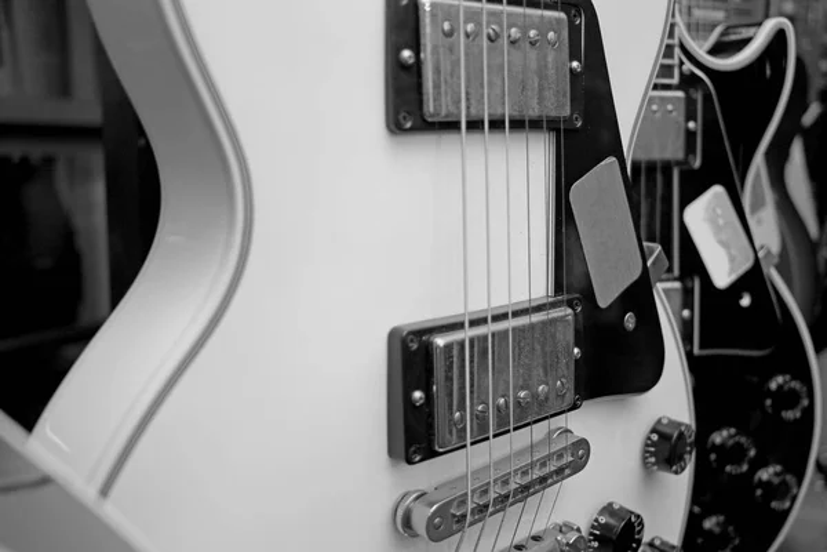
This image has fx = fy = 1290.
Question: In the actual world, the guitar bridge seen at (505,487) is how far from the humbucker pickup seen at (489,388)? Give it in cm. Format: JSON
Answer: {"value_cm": 4.2}

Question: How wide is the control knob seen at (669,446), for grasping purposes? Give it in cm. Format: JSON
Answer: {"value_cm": 2.3}

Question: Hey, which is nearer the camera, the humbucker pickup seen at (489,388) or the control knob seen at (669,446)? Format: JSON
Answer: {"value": "humbucker pickup"}

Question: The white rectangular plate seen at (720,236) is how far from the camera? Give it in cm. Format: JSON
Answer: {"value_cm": 67.6}

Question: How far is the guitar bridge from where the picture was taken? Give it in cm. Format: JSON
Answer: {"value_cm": 50.6}

